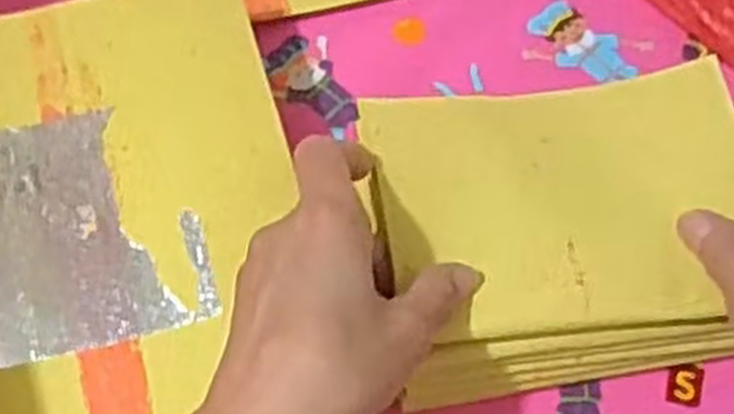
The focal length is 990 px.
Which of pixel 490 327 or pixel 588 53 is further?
pixel 588 53

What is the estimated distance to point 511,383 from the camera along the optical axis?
421 millimetres

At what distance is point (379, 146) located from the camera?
422mm

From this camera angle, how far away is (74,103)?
432 mm

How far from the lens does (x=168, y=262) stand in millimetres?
403

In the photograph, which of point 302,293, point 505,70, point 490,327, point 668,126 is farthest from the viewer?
point 505,70

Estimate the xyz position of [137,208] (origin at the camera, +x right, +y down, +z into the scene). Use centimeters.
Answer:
(-9.6, 0.1, 41.2)

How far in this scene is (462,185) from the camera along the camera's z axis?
41.9 centimetres

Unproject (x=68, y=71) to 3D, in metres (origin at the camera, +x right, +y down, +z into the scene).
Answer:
(-0.133, -0.060, 0.437)

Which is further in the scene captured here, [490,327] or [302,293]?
[490,327]

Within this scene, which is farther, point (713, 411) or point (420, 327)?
point (713, 411)

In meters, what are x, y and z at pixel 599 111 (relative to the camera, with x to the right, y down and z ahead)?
(0.102, -0.042, 0.440)

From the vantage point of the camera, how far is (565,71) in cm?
51.1

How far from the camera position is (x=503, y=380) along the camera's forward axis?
1.374 feet

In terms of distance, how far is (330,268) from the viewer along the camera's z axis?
32.8 centimetres

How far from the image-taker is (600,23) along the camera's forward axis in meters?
0.522

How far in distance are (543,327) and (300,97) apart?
0.180 meters

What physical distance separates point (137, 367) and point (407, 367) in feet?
0.393

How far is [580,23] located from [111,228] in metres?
0.263

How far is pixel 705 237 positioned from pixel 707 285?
0.068 ft

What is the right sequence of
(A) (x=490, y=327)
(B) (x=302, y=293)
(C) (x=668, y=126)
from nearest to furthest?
(B) (x=302, y=293) < (A) (x=490, y=327) < (C) (x=668, y=126)

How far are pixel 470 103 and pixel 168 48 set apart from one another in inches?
5.39
